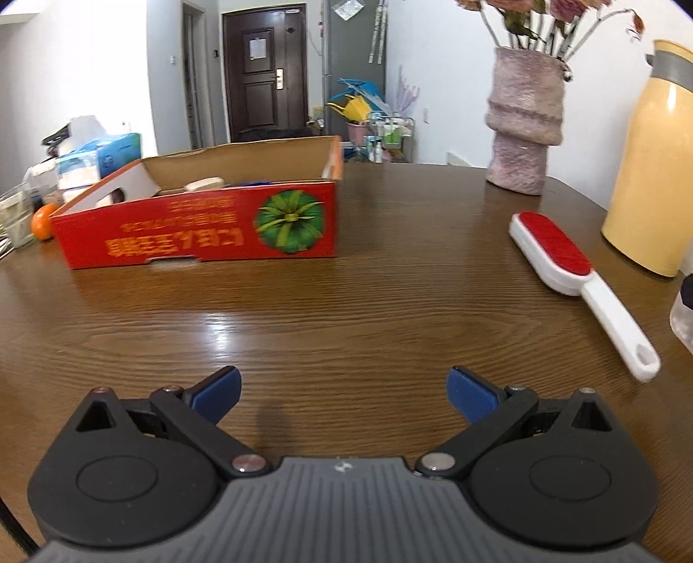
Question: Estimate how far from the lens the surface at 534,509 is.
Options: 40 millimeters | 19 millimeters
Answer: 40 millimeters

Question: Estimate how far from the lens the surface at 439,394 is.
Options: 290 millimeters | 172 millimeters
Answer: 172 millimeters

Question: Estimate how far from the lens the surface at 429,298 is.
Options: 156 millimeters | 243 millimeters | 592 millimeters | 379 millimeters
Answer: 243 millimeters

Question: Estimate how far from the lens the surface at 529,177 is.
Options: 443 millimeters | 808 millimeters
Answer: 443 millimeters

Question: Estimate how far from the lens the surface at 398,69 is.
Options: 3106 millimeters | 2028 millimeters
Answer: 2028 millimeters

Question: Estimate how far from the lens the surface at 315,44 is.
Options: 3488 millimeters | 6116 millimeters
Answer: 3488 millimeters

